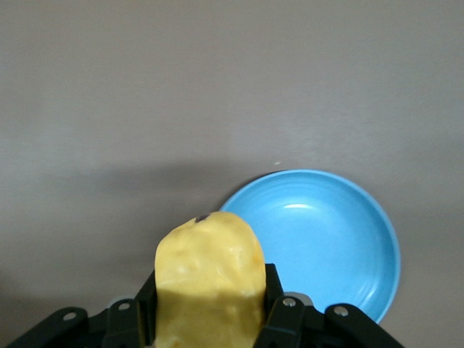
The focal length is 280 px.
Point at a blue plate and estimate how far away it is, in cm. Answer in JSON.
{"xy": [326, 233], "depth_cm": 29.7}
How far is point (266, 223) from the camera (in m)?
0.299
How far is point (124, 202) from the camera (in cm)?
31.5
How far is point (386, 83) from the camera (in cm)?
29.0
